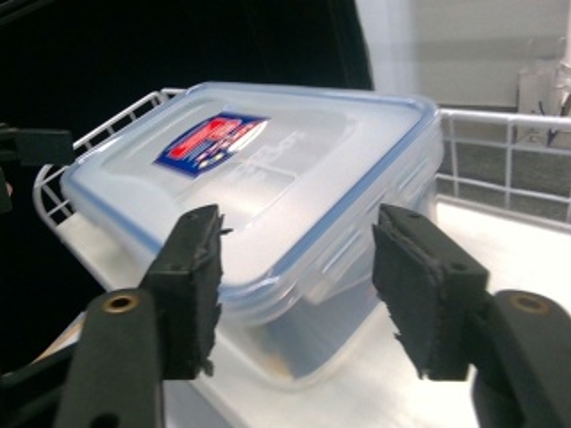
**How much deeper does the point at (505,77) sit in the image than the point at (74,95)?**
0.432 m

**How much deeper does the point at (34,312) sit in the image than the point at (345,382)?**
0.956 m

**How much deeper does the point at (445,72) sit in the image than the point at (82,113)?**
0.557 m

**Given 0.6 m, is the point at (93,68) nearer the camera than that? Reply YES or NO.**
NO

